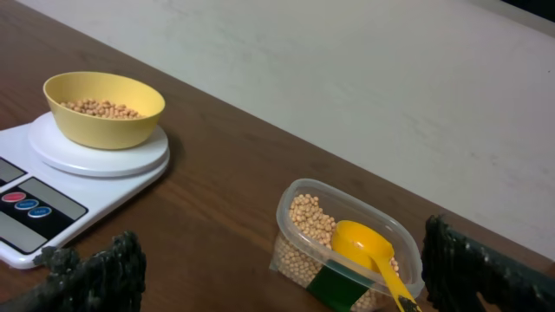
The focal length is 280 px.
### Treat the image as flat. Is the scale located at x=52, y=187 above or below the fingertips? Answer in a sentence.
In the image, the scale located at x=52, y=187 is above the fingertips.

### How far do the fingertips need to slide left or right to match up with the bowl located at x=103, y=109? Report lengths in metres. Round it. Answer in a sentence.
Centering the tool tip on the bowl located at x=103, y=109 calls for a sideways translation of 0.21m to the left.

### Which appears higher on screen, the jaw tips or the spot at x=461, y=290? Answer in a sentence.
The jaw tips are higher in the camera image.

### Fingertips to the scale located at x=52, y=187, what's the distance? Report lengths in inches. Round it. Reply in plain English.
Straight-line range from the fingertips to the scale located at x=52, y=187: 11in.

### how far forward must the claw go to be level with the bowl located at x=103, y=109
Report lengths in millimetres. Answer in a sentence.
In the pointing direction, the distance still to close between the jaws and the bowl located at x=103, y=109 is 251mm.

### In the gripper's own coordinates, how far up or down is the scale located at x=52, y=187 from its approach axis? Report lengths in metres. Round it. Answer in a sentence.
The up/down offset of the scale located at x=52, y=187 from the tool axis, in the tool frame, is 0.07m down.

